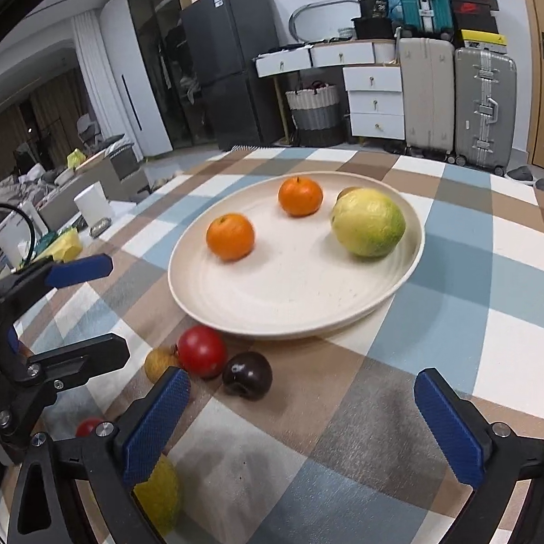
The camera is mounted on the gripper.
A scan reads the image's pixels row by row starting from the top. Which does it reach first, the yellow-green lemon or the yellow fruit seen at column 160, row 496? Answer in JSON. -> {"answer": "the yellow-green lemon"}
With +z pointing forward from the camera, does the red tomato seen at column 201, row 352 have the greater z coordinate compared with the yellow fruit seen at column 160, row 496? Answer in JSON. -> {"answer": "yes"}
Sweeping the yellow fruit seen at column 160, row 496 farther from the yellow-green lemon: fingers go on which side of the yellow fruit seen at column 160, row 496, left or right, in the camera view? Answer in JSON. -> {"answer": "right"}
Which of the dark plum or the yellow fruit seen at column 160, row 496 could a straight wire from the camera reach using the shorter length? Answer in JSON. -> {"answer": "the yellow fruit"}
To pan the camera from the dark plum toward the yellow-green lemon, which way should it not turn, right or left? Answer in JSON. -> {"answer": "left"}
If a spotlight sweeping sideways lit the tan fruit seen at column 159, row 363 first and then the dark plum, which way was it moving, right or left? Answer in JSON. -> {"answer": "right"}
